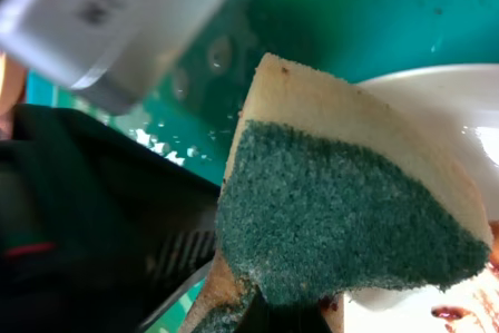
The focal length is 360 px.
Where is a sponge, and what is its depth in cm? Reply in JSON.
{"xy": [353, 213], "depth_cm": 8.1}
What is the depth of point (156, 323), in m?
0.230
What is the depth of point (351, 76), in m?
0.128
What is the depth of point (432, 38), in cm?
11.1
